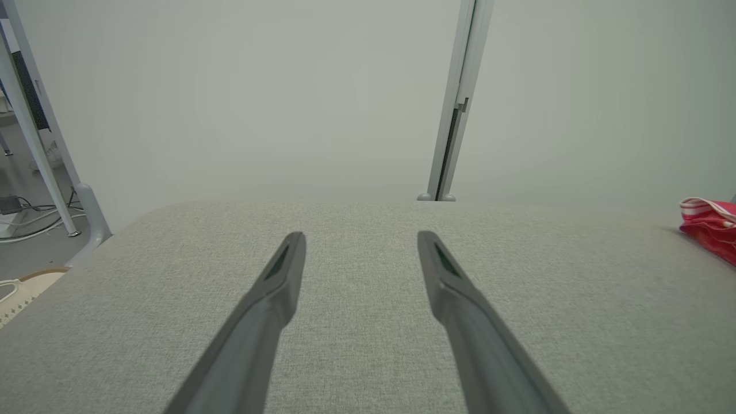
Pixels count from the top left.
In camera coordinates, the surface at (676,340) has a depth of 24.7 cm.
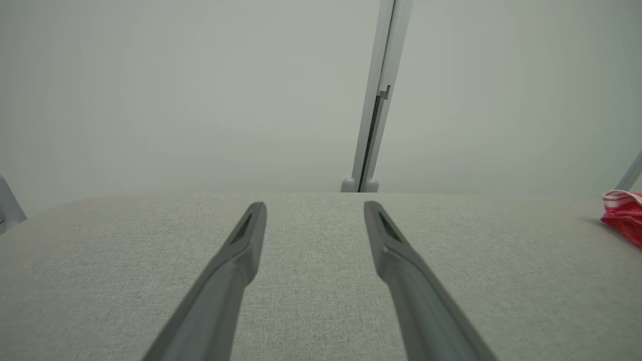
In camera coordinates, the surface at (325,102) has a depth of 62.7 cm.
